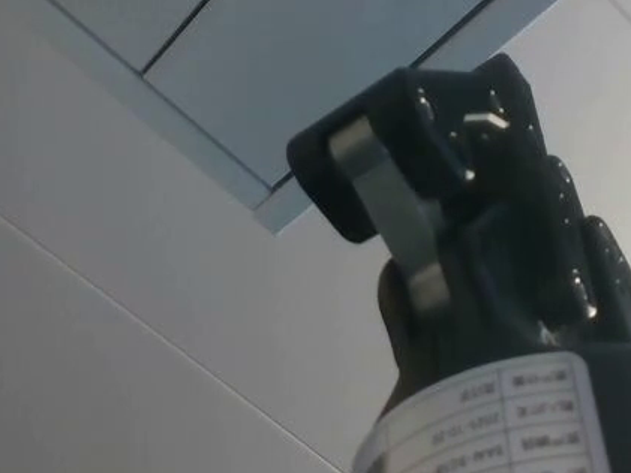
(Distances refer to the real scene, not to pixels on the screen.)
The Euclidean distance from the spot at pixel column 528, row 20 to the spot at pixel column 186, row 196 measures 0.94 m.
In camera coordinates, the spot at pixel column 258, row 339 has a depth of 1.31 m.
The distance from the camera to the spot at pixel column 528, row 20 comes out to 0.34 m.
